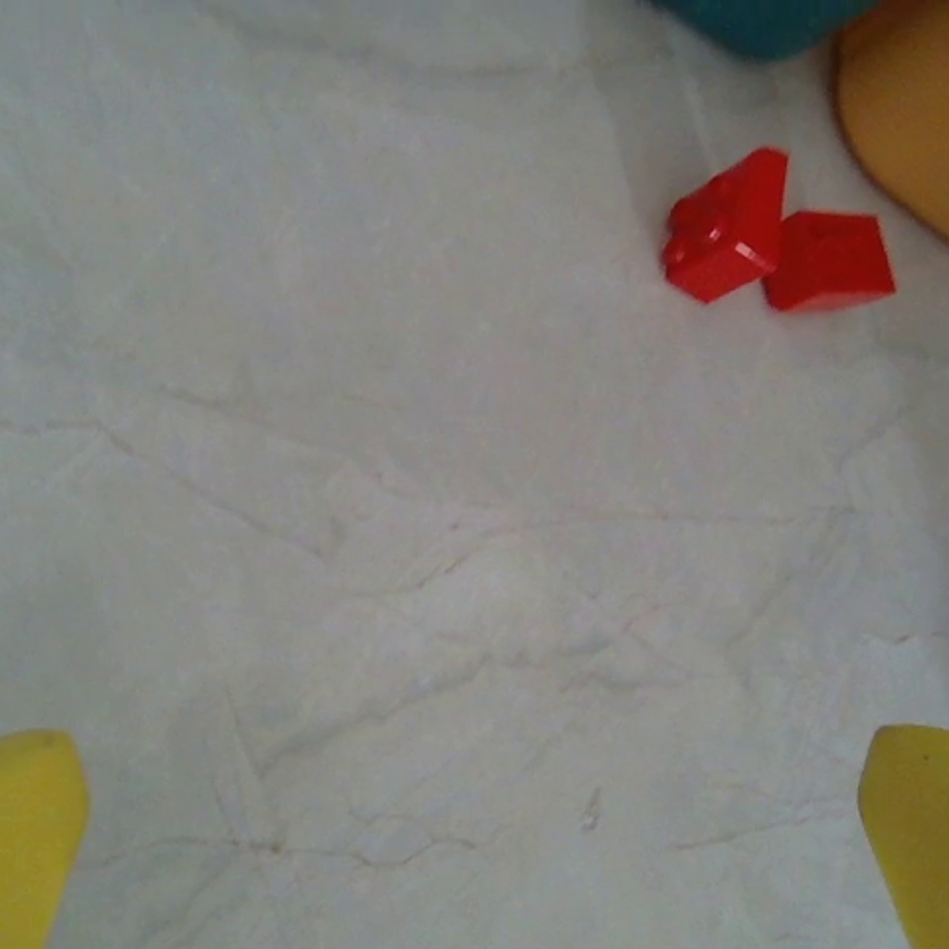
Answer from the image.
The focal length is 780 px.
Prompt: Estimate how far the small red lego seen at (835,265) sits to the left or right of the gripper tips. In inches, please.
Response: Just about 5.3 inches to the right.

Prompt: End effector frame, image vertical: up or down toward the small red lego seen at (835,265)?
Response: Up, in the image.

Prompt: Would the hand remain short of the small red lego seen at (835,265) following a 16 inches forward move along its axis? Answer yes or no.
Response: no

